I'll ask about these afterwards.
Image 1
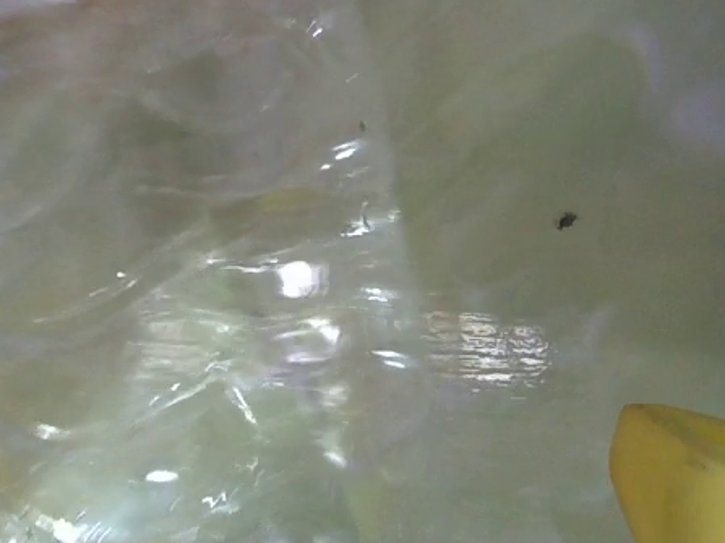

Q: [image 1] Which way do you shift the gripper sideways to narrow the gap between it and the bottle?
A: left
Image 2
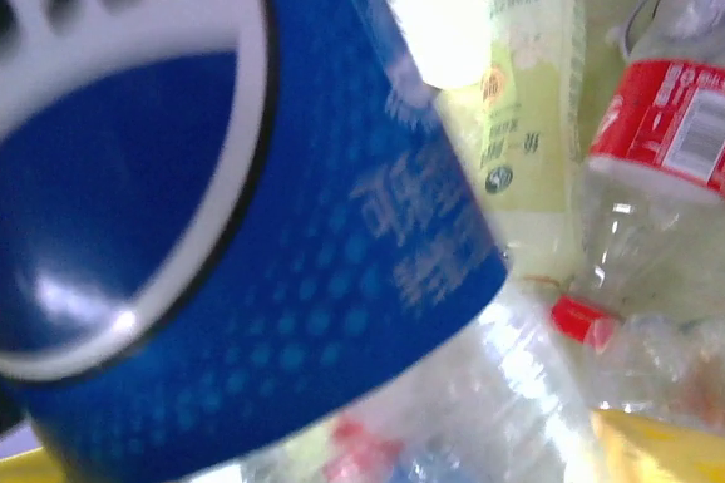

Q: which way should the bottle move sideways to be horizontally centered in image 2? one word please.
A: left
